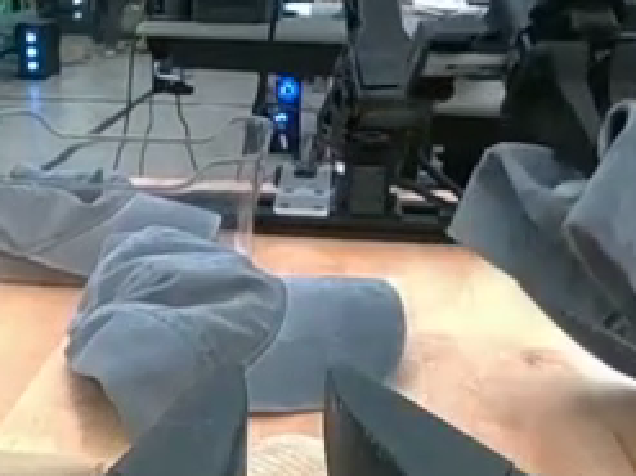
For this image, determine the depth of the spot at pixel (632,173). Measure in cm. 39.4 cm
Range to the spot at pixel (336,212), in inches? 30.4 in
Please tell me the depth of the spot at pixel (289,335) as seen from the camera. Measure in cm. 48.3 cm
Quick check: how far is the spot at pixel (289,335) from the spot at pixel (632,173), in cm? 19.8 cm
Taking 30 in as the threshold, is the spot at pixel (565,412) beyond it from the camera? no
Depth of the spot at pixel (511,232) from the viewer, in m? 0.466 m
